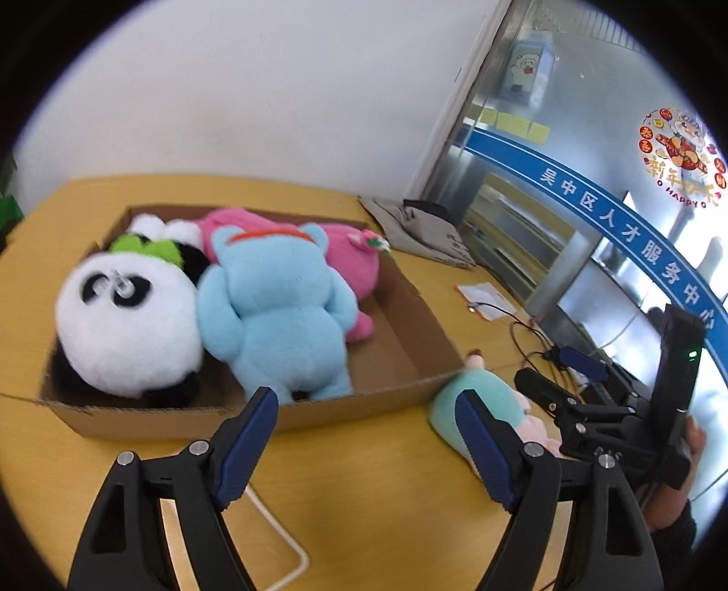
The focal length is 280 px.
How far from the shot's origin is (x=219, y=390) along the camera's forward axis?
0.860ft

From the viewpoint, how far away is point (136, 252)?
184 millimetres

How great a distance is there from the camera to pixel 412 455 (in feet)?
0.976

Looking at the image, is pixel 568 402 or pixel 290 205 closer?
pixel 568 402

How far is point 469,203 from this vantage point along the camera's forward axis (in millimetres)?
937

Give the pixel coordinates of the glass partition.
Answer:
(592, 191)

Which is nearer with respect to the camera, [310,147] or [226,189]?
[226,189]

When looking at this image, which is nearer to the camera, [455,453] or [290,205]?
[455,453]

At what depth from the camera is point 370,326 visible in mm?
391

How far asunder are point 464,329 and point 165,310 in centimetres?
51.4

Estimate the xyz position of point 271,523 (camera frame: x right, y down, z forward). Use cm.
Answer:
(-8.3, 18.6, 18.2)

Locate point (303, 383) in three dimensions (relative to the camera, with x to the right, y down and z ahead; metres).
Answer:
(-0.056, 0.063, 0.237)

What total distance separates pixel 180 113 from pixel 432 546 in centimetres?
108.3

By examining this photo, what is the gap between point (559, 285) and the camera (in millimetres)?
662

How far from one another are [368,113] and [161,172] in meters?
0.706

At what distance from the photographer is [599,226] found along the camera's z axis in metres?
0.522

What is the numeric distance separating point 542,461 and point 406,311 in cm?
36.6

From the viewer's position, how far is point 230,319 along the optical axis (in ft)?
0.689
